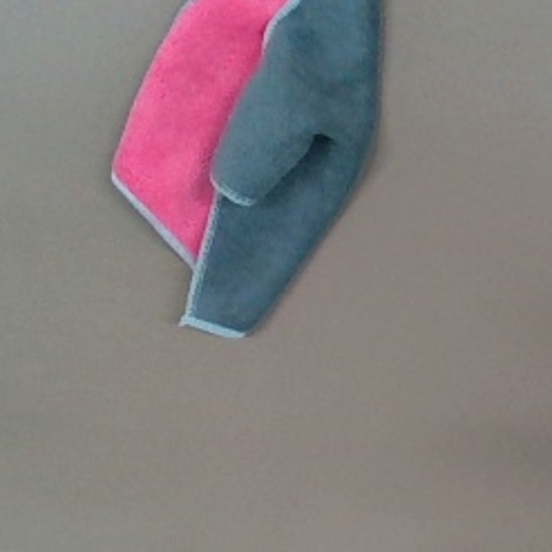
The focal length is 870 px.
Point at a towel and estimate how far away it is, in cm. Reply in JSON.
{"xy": [249, 132], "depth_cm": 51.6}
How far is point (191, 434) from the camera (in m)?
0.620
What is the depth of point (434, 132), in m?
0.556
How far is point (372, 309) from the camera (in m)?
0.593
